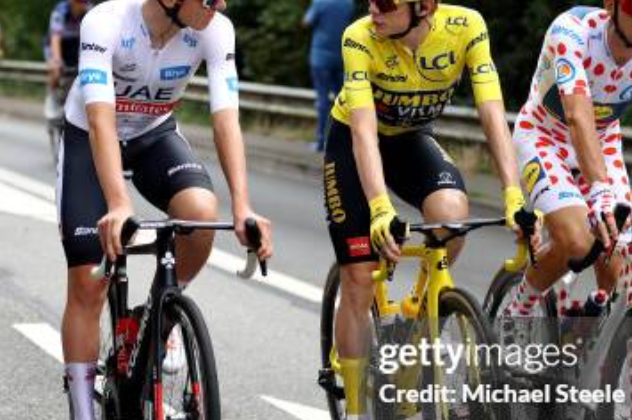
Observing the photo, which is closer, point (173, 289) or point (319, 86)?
point (173, 289)

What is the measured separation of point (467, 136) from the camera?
1479 inches

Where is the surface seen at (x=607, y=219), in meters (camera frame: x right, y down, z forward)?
(0.94, 0.03, 11.95)

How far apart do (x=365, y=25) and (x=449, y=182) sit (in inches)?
26.4

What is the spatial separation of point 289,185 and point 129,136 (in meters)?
24.1

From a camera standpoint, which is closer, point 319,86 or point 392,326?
point 392,326

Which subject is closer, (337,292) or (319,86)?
(337,292)

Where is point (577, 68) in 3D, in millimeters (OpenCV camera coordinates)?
(928, -502, 13136)

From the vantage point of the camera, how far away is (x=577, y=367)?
42.3ft

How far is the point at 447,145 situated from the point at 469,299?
2692 cm

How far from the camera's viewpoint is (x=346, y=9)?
4160 cm

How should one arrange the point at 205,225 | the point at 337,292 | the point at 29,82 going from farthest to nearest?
the point at 29,82
the point at 337,292
the point at 205,225

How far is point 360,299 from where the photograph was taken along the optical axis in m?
13.7

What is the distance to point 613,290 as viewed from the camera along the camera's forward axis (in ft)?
43.4

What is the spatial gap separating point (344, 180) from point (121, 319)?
1217 mm

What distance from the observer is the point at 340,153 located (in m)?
14.0

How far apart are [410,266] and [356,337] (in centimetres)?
1062

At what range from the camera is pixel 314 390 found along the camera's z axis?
685 inches

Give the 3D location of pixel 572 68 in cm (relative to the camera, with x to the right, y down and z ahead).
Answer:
(91, -50, 1313)

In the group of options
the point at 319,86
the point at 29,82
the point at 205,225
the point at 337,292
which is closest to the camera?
the point at 205,225

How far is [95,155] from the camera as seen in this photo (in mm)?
12500

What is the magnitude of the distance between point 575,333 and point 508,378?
732 millimetres

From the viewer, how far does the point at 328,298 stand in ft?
49.1
